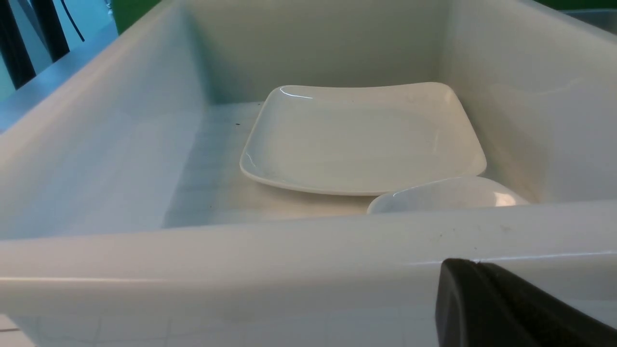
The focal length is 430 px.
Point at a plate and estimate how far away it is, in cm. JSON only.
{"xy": [343, 141], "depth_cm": 49.5}
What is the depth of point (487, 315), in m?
0.09
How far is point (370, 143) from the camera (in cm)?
48.7
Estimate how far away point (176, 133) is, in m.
0.47
